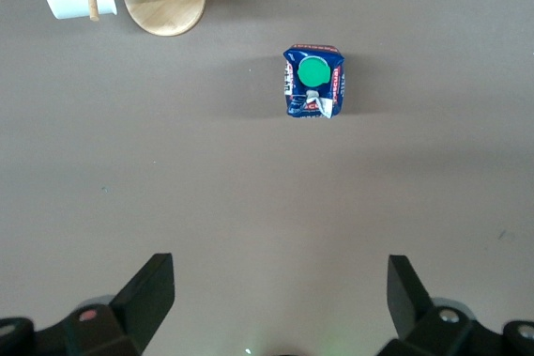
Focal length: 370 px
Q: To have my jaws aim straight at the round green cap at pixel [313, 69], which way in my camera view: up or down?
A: up
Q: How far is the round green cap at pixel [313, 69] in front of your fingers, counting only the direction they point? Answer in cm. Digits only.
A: 24.0
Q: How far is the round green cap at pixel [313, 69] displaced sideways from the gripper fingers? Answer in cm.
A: right: 2.1
